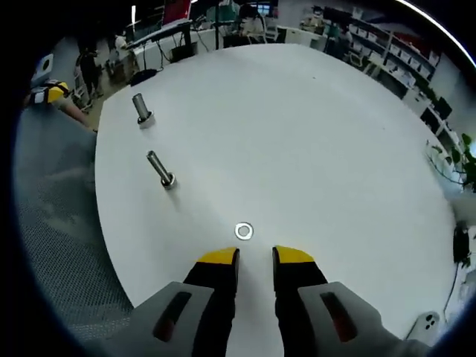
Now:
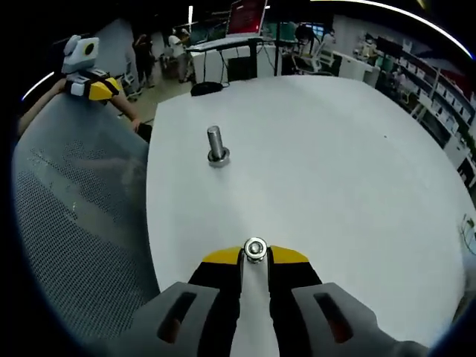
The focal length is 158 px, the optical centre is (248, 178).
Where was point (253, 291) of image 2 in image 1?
[176, 217]
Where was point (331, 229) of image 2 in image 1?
[248, 149]
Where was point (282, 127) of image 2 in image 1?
[204, 86]
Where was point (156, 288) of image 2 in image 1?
[107, 245]
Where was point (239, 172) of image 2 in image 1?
[163, 126]
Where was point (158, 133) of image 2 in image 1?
[104, 122]
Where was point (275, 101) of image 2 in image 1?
[201, 70]
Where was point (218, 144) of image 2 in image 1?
[142, 107]
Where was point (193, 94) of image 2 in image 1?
[131, 85]
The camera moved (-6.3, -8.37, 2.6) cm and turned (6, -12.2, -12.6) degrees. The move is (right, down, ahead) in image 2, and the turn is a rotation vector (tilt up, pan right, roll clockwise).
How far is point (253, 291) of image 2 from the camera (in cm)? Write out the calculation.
In image 1: (176, 217)
Lens distortion: too large to triangulate
Estimated depth ~ 15.0 cm
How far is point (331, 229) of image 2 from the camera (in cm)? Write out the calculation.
In image 1: (248, 149)
Lens distortion: too large to triangulate
Estimated depth ~ 19.1 cm
